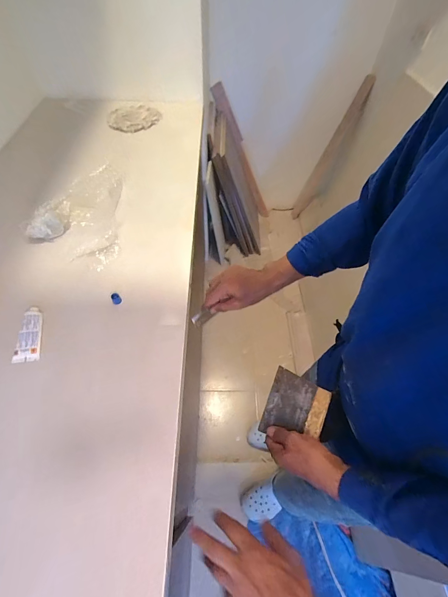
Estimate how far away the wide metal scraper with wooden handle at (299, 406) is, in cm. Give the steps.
Edges: (286, 368), (264, 434)
Physical size ≈ 12.1 cm
Size in pixels = √((286 − 264)² + (434 − 368)²) = 70 px
Focal length ≈ 280 px
Depth = focal length × physical size ÷ size in pixels = 280 × 12.1 ÷ 70 = 48.4 cm
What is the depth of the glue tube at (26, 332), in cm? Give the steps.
Edges: (36, 307), (22, 363)
Physical size ≈ 10.4 cm
Size in pixels = √((36 − 22)² + (363 − 307)²) = 58 px
Depth = focal length × physical size ÷ size in pixels = 280 × 10.4 ÷ 58 = 50.2 cm
